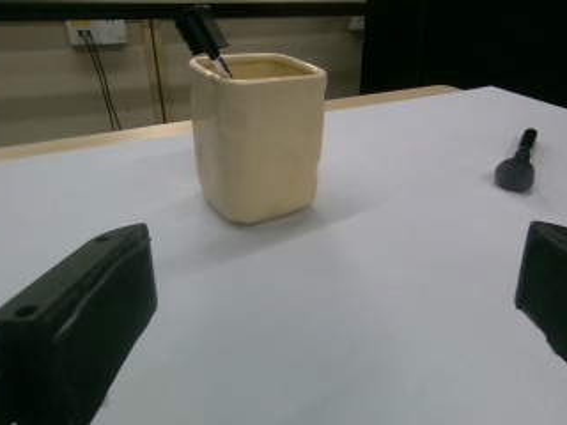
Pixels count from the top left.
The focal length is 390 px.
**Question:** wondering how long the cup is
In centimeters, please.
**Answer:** 13.4 centimetres

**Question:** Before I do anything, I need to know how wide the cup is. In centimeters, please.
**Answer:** 9.2 centimetres

